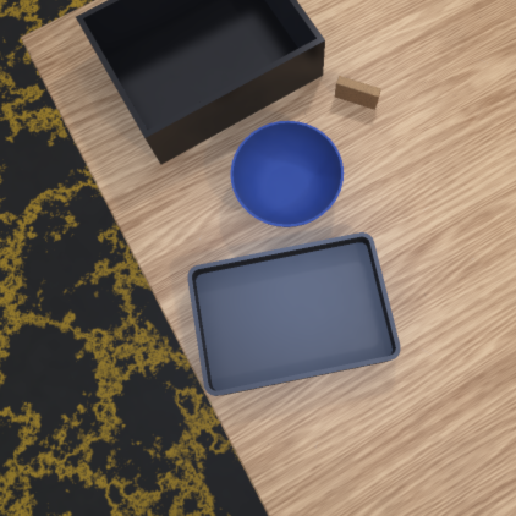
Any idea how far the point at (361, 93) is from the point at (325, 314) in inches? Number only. 11.0
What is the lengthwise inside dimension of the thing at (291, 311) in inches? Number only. 8.3
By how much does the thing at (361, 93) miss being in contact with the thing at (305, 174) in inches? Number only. 2.9
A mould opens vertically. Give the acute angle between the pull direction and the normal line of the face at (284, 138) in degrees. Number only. 58
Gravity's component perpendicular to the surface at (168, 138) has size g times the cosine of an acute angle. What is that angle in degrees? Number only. 90
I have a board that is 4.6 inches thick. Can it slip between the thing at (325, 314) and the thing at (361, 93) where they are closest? Yes
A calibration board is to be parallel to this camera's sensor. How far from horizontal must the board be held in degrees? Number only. 14
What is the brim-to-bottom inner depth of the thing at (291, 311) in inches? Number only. 1.1
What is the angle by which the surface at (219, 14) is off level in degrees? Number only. 0
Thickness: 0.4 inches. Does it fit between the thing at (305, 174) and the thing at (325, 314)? Yes
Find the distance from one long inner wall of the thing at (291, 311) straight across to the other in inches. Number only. 5.4
